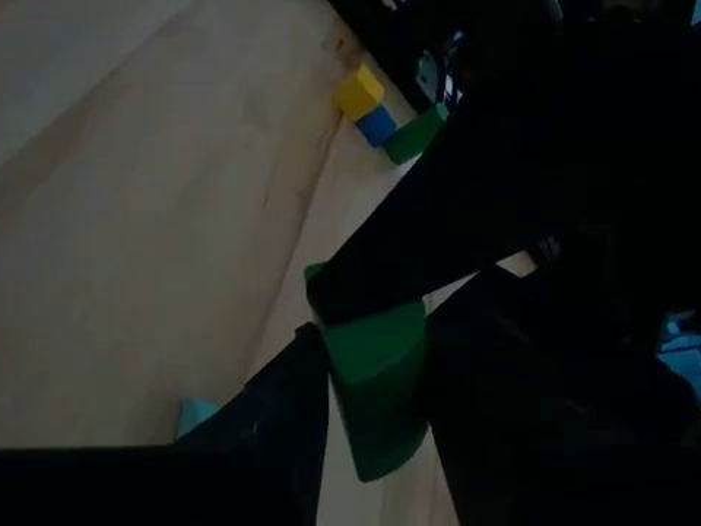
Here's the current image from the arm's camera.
Does the spot at pixel (286, 401) appear closer to the camera than the spot at pixel (171, 300) in this picture? (yes/no)
=> Yes.
Checking: how far is the spot at pixel (95, 246) from my camera right now (inches)?
=> 8.0
Who's farther from the camera here, the spot at pixel (250, 401) or the spot at pixel (227, 382)?
=> spot at pixel (227, 382)
Which one is more in the foreground, the spot at pixel (5, 276) or the spot at pixel (259, 452)?
=> spot at pixel (259, 452)
How far off is the spot at pixel (5, 276) from the spot at pixel (171, 300) (inches)?
=> 2.7
